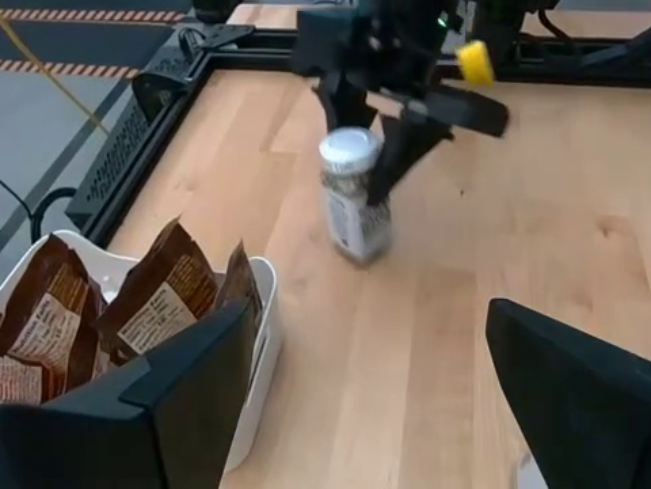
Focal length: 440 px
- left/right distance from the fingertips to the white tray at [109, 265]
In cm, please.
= 18.9 left
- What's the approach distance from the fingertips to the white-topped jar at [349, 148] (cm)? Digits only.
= 23.8
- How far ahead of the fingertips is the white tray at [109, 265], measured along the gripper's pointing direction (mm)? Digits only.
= 234
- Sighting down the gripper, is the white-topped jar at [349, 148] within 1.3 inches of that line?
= Yes.
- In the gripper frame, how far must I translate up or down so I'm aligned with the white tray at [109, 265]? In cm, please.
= 7.9 down
